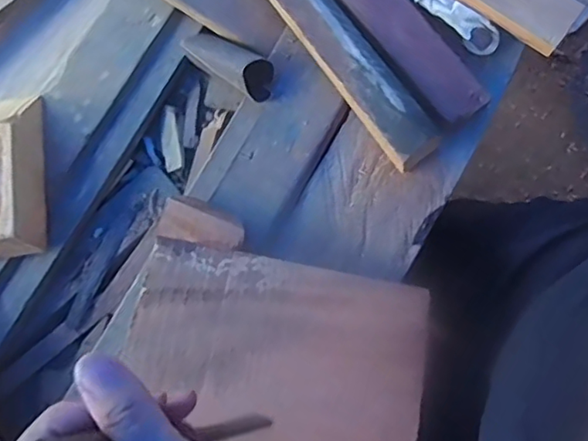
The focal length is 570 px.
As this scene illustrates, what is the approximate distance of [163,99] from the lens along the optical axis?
56.6 cm

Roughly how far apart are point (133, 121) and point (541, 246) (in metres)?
0.406

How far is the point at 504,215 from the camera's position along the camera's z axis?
57.7 cm

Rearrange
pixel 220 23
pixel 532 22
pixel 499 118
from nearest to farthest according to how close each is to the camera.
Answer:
pixel 532 22, pixel 220 23, pixel 499 118

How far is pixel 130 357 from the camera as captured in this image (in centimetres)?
47.1

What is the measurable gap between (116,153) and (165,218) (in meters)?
0.114

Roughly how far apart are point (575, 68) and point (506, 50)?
0.817m

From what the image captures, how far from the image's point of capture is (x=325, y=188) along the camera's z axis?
1.674 ft

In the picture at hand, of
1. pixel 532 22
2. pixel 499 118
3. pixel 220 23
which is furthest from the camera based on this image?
pixel 499 118

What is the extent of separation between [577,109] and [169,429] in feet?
3.830

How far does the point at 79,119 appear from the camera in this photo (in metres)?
0.552

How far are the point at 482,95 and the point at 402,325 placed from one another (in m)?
0.213

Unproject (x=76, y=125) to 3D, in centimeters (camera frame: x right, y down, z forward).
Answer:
(-20.0, -9.2, 55.1)

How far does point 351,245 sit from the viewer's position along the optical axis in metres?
0.495

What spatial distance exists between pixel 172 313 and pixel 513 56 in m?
0.376

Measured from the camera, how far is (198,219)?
0.486 m

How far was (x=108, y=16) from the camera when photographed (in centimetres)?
57.0

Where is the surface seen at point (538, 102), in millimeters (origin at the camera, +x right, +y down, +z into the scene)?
(536, -260, 1166)

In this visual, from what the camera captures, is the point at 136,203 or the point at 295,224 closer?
the point at 295,224

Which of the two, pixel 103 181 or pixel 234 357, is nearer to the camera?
pixel 234 357

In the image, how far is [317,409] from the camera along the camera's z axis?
1.540ft

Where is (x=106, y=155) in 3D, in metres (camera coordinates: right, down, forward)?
(-0.174, -0.064, 0.558)
